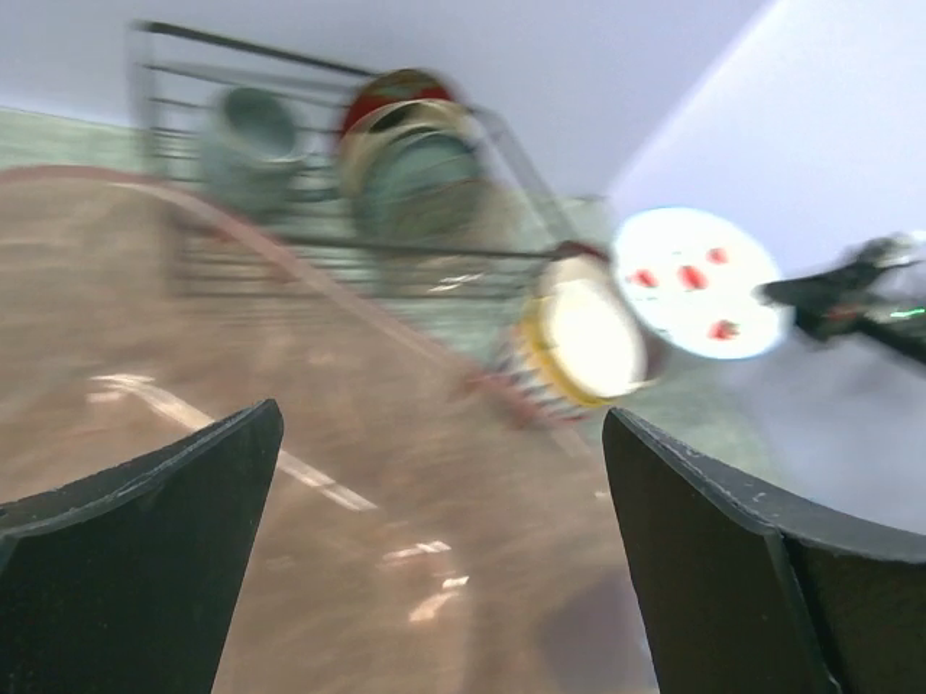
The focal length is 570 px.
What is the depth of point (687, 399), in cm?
77.3
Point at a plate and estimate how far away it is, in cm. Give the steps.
Location: (689, 271)
Edges: (622, 226), (780, 340)
Size in the image = √((780 − 622)² + (340 − 226)²) = 195 px
Actual size ≈ 20.8 cm
Distance = focal length × actual size ÷ size in the image = 570 × 20.8 ÷ 195 = 60.8 cm
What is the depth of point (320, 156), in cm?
61.6
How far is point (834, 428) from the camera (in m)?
0.77
